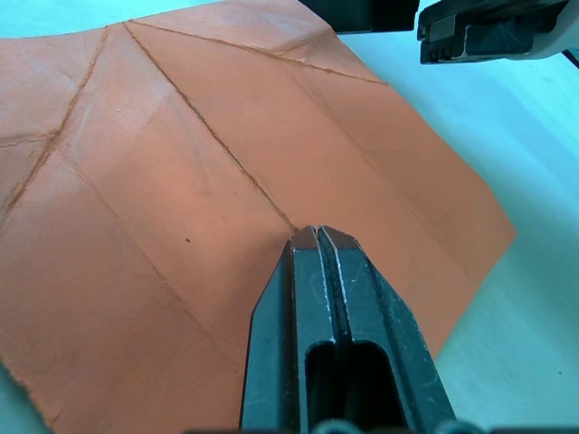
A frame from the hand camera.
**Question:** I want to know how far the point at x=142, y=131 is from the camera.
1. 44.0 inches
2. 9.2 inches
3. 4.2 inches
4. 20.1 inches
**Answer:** 3. 4.2 inches

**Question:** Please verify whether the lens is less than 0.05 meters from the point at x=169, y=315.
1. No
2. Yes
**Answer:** 1. No

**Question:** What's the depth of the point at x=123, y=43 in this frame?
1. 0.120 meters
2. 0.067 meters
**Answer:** 1. 0.120 meters

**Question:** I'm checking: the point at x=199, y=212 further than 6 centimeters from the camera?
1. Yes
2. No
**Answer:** 1. Yes

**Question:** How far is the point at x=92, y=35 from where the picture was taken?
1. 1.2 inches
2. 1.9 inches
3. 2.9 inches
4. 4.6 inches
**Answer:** 4. 4.6 inches

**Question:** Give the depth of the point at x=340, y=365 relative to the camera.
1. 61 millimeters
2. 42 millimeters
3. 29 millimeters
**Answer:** 1. 61 millimeters

